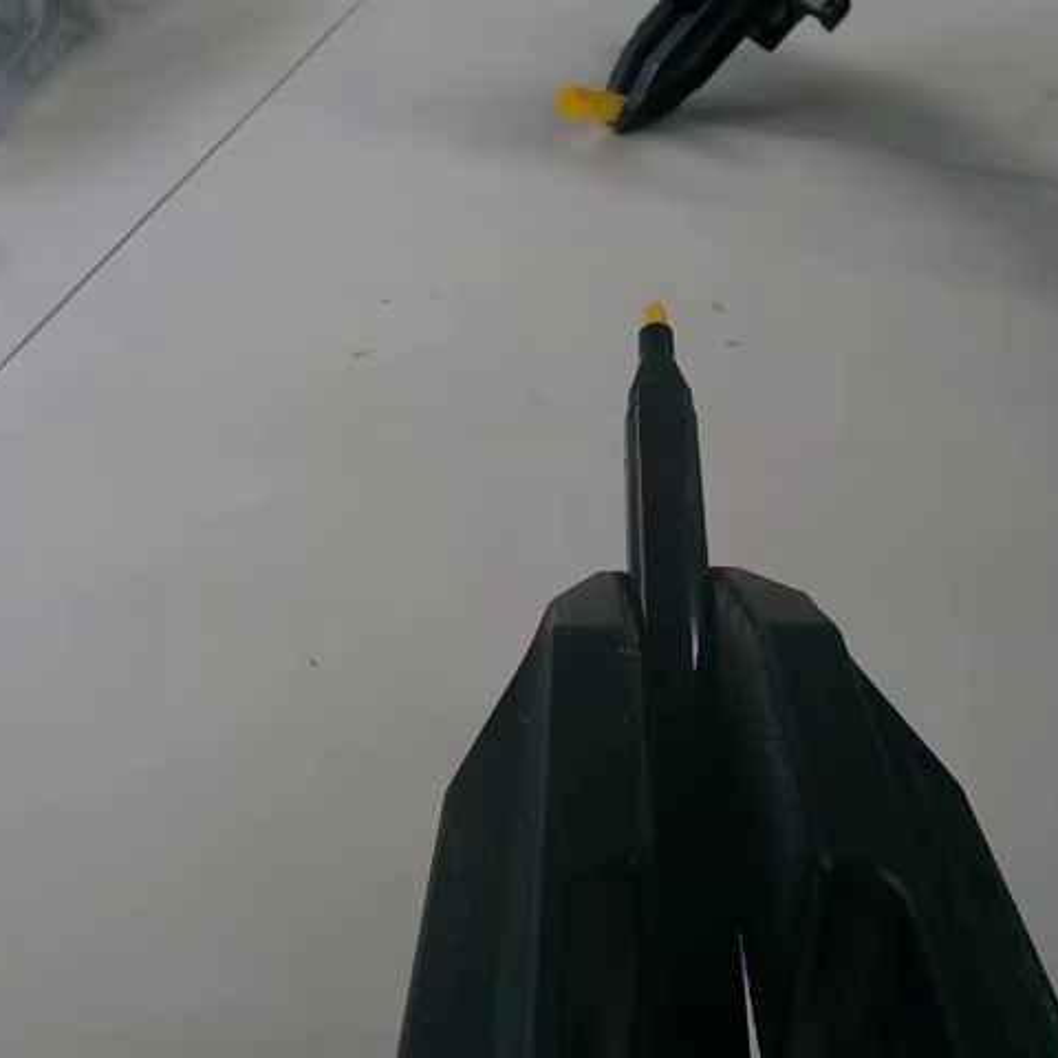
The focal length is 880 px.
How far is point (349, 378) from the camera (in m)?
0.268
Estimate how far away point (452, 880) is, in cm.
6.0
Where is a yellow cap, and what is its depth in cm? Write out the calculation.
Pixel: (585, 104)
Edge pixels: (556, 100), (622, 106)
Span in pixels = √((622 − 556)² + (106 − 100)²) = 66 px
True span ≈ 2.8 cm
Distance = focal length × true span / span in pixels = 880 × 2.8 / 66 = 37.3 cm
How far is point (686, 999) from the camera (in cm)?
6.8
